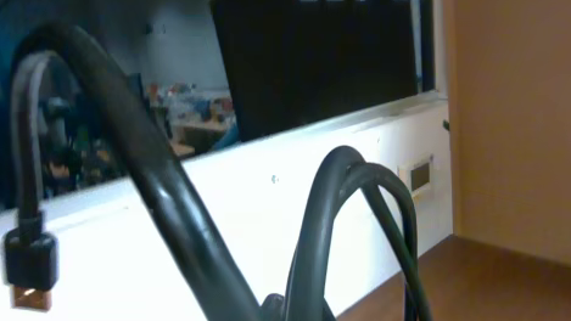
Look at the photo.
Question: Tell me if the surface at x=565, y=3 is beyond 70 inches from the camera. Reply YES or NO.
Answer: NO

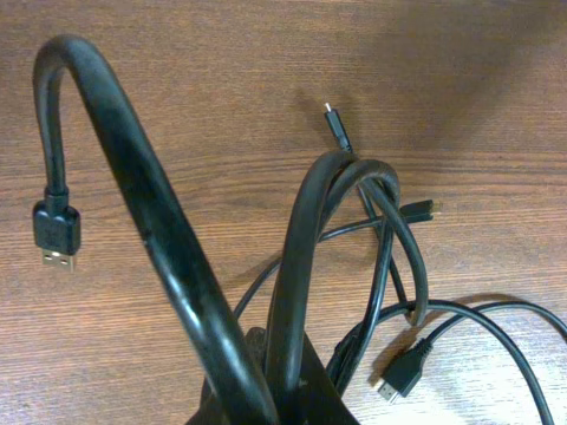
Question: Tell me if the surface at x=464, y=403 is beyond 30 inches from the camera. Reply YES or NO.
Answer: NO

